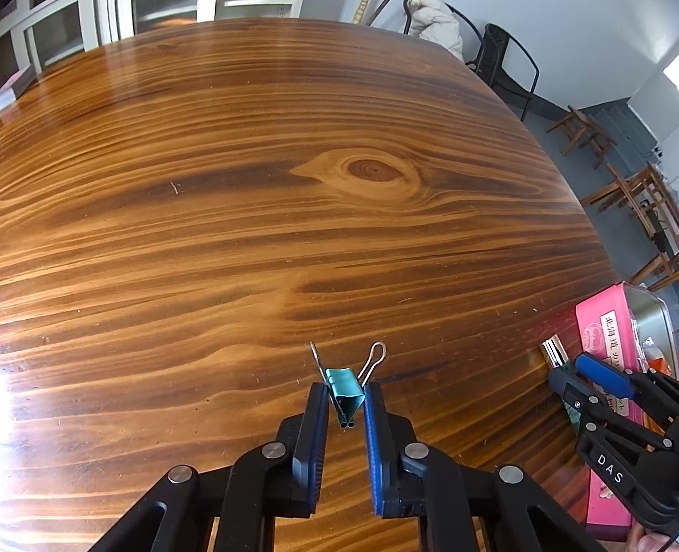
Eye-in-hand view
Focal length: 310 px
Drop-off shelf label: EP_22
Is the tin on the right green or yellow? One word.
Pink
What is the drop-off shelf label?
The drop-off shelf label is EP_22.
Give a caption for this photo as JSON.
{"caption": "A gripper with a small clip over a glossy wooden table, with chairs and stools in the background"}
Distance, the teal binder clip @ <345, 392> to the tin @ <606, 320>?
The vector from the teal binder clip @ <345, 392> to the tin @ <606, 320> has a length of 0.241 meters.
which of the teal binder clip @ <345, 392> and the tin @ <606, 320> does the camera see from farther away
Between the teal binder clip @ <345, 392> and the tin @ <606, 320>, the greater distance from the camera belongs to the tin.
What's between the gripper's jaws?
A teal binder clip
